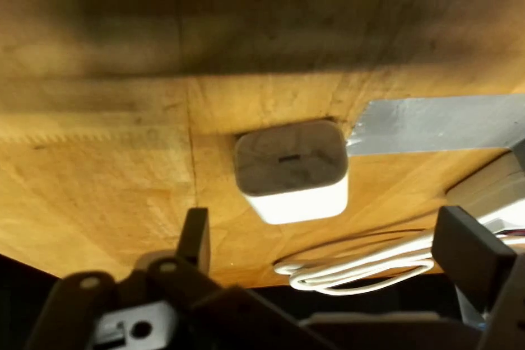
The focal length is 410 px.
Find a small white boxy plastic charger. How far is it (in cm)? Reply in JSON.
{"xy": [290, 157], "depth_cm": 14.8}
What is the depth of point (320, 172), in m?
0.145
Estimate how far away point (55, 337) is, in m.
0.085
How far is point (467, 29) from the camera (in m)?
0.113
